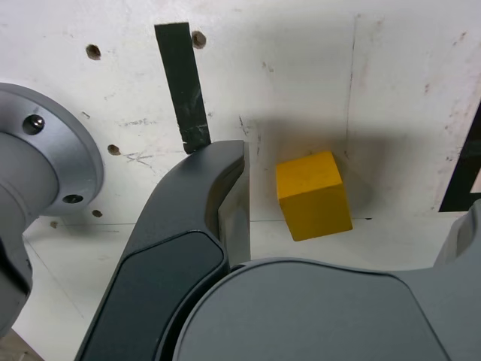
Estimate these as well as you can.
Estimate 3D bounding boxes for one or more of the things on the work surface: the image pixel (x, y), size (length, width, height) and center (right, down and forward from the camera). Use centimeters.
1. yellow cube: [312, 197]; [3.8, 3.7, 4.4]; [4.7, 0.7, 19.6] cm

